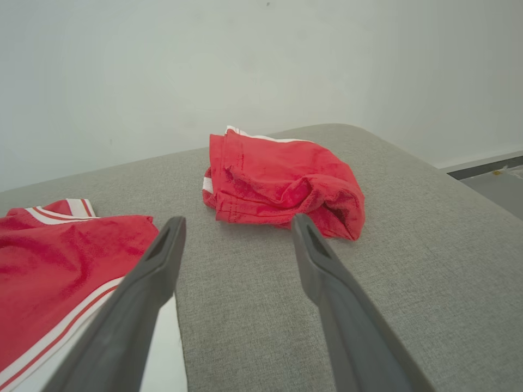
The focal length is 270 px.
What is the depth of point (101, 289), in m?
0.207
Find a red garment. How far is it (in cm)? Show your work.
Position in the image: (278, 192)
Endpoints: (207, 171), (362, 194)
Size in the image = sqrt((362 - 207)**2 + (194 - 171)**2) = 157 px
Physical size ~ 14.7 cm
Distance = focal length * physical size / size in the image = 270 * 14.7 / 157 = 25.3 cm
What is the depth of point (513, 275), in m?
0.206
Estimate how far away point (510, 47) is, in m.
0.678
